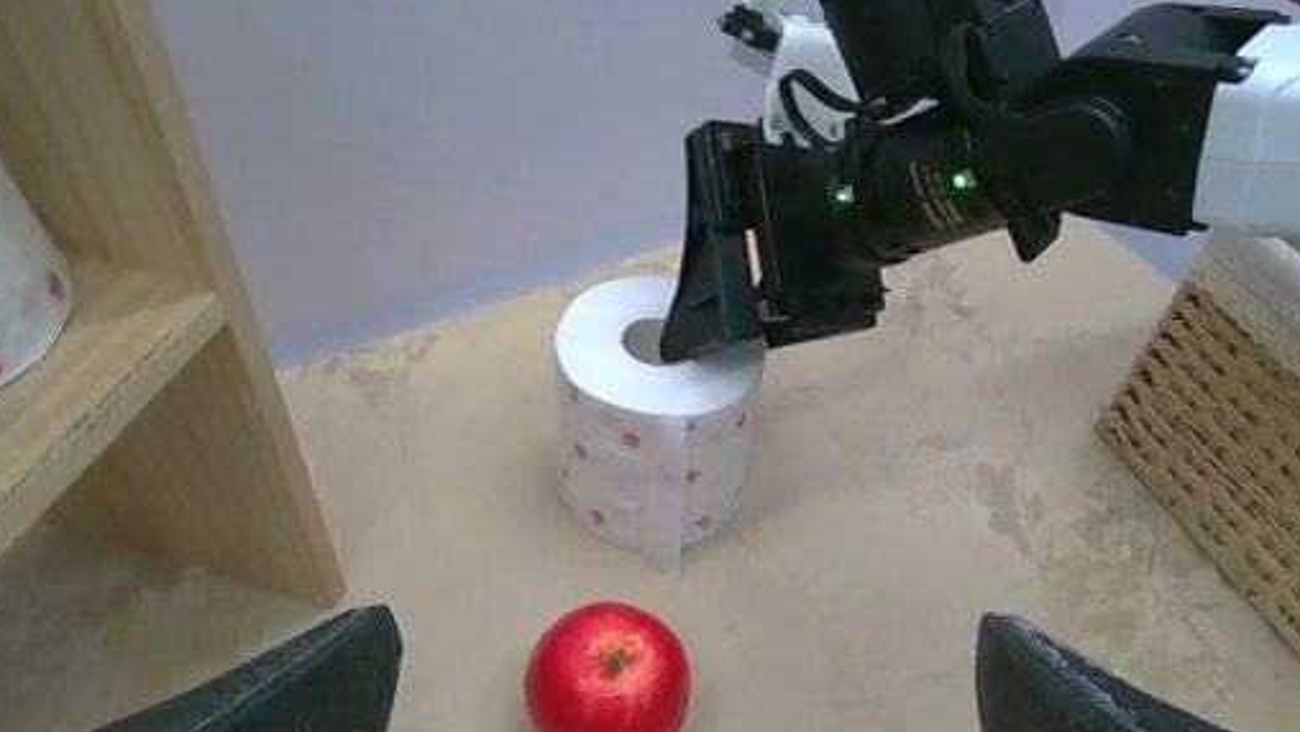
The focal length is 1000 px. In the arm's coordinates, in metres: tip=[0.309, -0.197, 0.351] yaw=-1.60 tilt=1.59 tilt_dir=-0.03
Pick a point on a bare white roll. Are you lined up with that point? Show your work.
Bare white roll: at (656, 433)
Going straight down, the gripper lands: below the picture
Offset right in the picture ≈ -0.008 m
Offset up in the picture ≈ 0.271 m
Picture right, in the arm's axes = (cos(yaw), sin(yaw)) = (cos(-1.60), sin(-1.60)) = (-0.029, -1.000)
Picture up, in the arm's axes = (-sin(yaw), cos(yaw)) = (1.000, -0.029)
Move = offset right · picture right + offset up · picture up = -0.008 · (-0.029, -1.000) + 0.271 · (1.000, -0.029) = (0.271, 0.000) m
Goal = tip + move = (0.309, -0.197) + (0.271, 0.000) = (0.580, -0.197) m
Length of the move = √(0.271² + 0.000²) = 0.271 m
Lined up (within 0.02 m)? 0.271 ≥ 0.02, so no
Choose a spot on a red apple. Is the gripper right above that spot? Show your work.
Red apple: at (605, 684)
Going straight down, the gripper lands: below the picture
Offset right in the picture ≈ -0.024 m
Offset up in the picture ≈ 0.147 m
Picture right, in the arm's axes = (cos(yaw), sin(yaw)) = (cos(-1.60), sin(-1.60)) = (-0.029, -1.000)
Picture up, in the arm's axes = (-sin(yaw), cos(yaw)) = (1.000, -0.029)
Move = offset right · picture right + offset up · picture up = -0.024 · (-0.029, -1.000) + 0.147 · (1.000, -0.029) = (0.148, 0.020) m
Goal = tip + move = (0.309, -0.197) + (0.148, 0.020) = (0.457, -0.177) m
Length of the move = √(0.148² + 0.020²) = 0.149 m
Lined up (within 0.02 m)? 0.149 ≥ 0.02, so no
